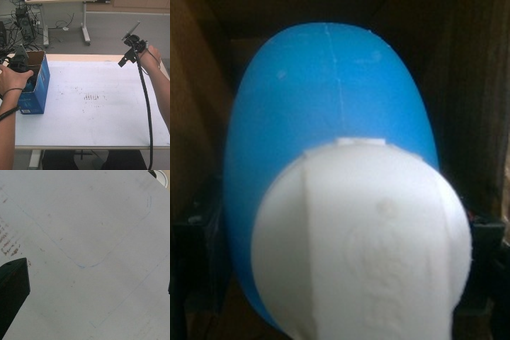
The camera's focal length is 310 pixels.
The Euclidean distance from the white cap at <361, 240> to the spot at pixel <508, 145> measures 5cm.
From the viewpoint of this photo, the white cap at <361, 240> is 5cm away.
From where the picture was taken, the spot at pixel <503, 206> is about 7cm away.
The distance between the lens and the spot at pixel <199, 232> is 6cm.
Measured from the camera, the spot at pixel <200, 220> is 7cm away.
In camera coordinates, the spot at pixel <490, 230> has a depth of 7cm.
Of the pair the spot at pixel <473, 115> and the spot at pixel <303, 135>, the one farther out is the spot at pixel <473, 115>.
